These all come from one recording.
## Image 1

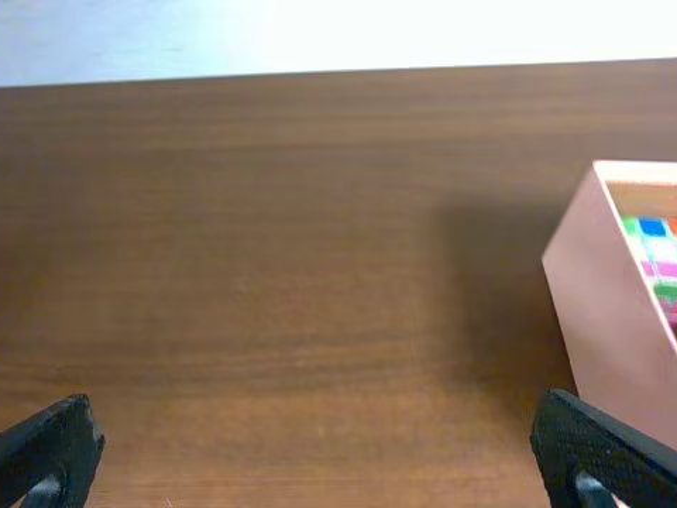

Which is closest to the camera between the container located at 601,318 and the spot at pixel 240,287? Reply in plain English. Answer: The container located at 601,318 is closer to the camera.
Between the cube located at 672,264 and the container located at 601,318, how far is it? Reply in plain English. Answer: Around 6.7 centimetres, point to point.
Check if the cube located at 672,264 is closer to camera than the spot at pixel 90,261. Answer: yes
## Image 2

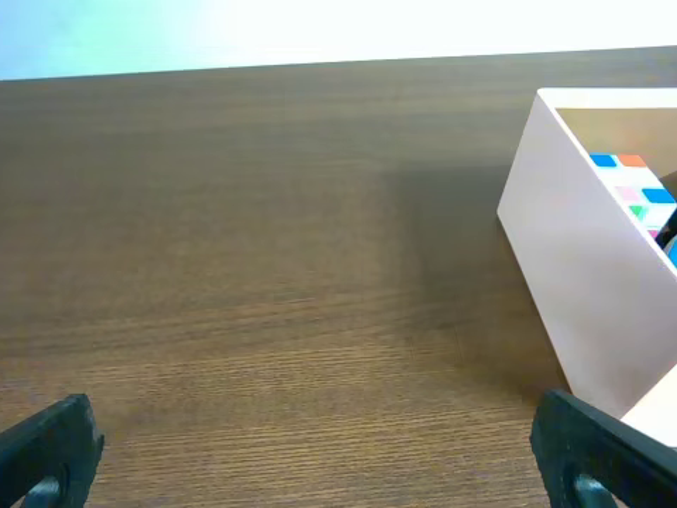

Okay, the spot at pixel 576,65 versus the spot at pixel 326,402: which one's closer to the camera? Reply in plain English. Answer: It's the spot at pixel 326,402.
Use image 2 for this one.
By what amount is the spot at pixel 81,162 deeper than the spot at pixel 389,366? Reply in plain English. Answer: 14.6 centimetres behind.
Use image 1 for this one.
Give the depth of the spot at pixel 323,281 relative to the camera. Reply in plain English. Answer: I'd estimate 37.0 centimetres.
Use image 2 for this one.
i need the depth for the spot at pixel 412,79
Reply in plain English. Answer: About 55.0 centimetres from the camera.
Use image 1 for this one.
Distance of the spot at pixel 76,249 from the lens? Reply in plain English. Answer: It's 39.3 centimetres away.
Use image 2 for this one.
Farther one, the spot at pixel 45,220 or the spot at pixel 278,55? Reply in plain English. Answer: The spot at pixel 278,55 lies farther out.
